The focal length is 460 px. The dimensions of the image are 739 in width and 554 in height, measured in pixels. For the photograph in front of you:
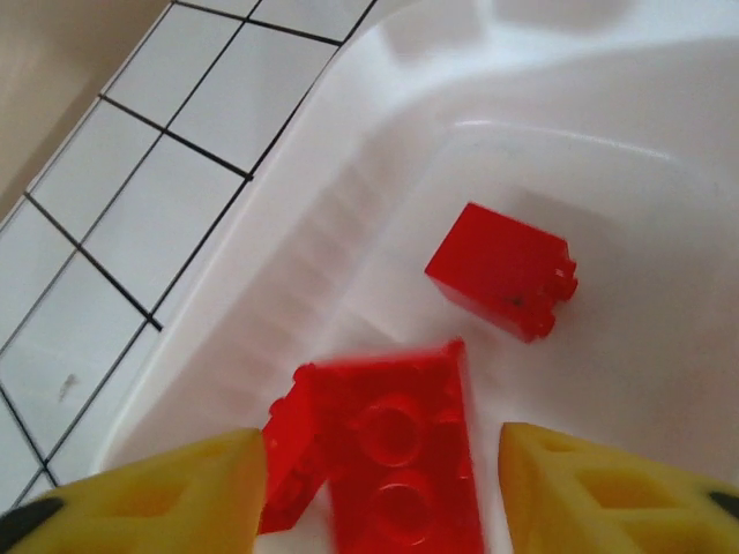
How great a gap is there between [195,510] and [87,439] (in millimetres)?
236

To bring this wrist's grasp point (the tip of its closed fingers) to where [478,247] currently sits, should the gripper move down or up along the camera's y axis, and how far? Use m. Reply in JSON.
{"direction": "up", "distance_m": 0.046}

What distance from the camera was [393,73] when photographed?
0.187 metres

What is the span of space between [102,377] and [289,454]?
0.159 metres

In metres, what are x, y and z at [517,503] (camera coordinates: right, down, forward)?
(0.027, 0.040, 0.081)

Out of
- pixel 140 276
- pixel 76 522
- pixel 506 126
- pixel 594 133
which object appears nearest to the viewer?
pixel 76 522

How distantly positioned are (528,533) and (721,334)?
11.0 cm

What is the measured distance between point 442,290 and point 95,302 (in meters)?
0.230

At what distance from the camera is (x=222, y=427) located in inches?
7.44

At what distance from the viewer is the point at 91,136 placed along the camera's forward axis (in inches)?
13.98

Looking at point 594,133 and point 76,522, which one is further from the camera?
point 594,133

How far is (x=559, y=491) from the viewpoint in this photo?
0.064 m

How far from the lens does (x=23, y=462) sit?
26.1cm

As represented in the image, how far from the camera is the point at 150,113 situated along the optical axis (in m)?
0.334

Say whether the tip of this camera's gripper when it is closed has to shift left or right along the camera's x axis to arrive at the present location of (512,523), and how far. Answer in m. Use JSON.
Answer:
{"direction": "right", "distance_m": 0.025}

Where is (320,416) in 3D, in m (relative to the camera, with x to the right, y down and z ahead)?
(-0.017, 0.047, 0.161)

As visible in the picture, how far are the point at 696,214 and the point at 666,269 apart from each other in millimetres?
23

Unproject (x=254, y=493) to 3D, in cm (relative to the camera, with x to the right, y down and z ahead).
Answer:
(-2.1, 4.0, 8.5)

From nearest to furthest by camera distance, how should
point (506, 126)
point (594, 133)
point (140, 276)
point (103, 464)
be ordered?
point (103, 464)
point (594, 133)
point (506, 126)
point (140, 276)

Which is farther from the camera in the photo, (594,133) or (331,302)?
(331,302)

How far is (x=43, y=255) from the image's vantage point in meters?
0.325

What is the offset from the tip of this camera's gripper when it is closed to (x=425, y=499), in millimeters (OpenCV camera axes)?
(15, 32, 45)

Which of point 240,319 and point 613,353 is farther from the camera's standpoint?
point 240,319

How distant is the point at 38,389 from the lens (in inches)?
10.94

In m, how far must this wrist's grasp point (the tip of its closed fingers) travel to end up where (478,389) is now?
0.089

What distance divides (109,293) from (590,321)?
10.64 inches

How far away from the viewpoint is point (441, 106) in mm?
206
